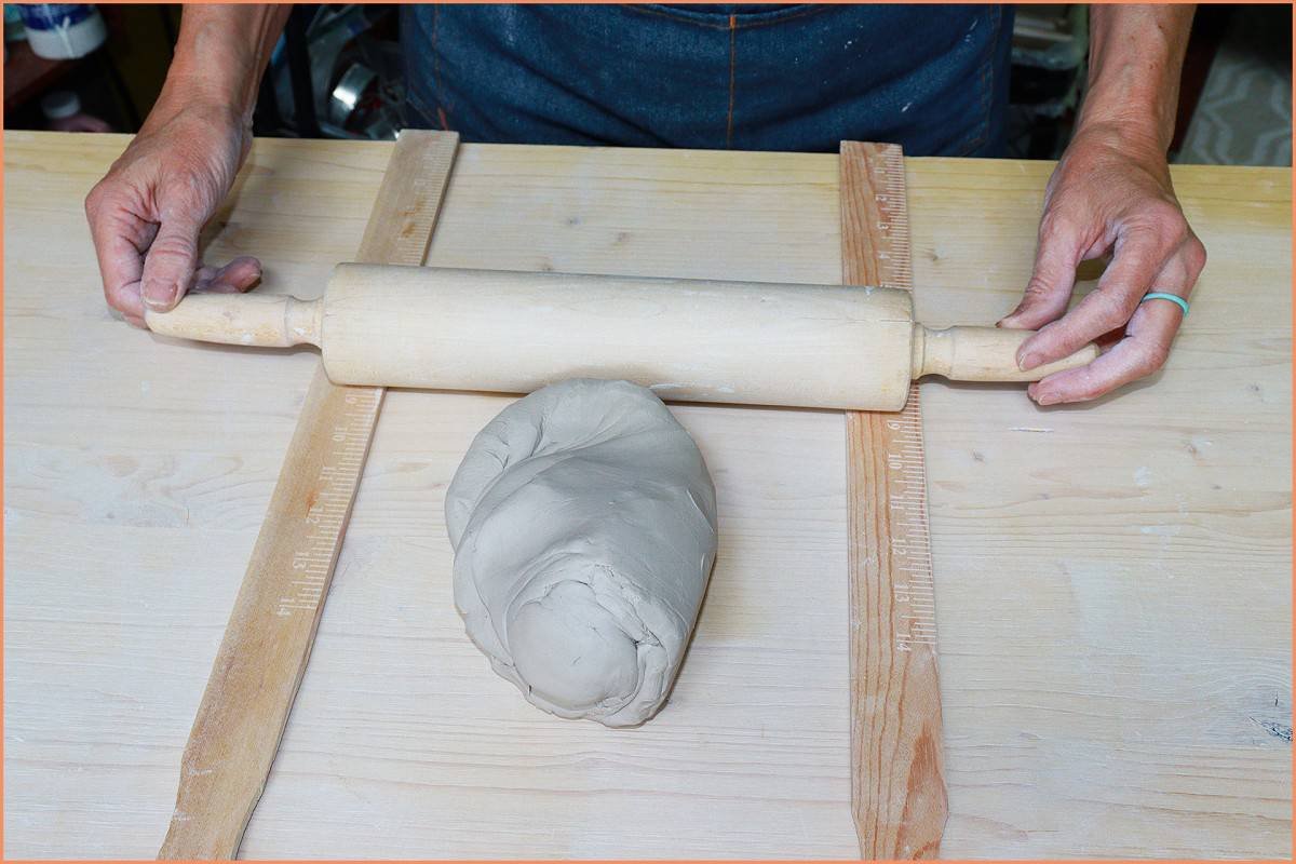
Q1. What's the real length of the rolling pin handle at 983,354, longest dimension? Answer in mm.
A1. 78 millimeters or so.

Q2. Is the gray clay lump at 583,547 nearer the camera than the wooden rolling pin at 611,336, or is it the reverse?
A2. Going with the gray clay lump.

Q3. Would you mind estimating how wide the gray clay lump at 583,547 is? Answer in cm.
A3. roughly 9.9 centimeters

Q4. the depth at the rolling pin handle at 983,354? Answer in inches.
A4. Depth: 26.1 inches.

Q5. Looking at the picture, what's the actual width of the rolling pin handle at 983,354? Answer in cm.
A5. Approximately 2.3 centimeters.

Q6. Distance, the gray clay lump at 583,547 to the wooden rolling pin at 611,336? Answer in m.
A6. Estimated: 0.124 meters.

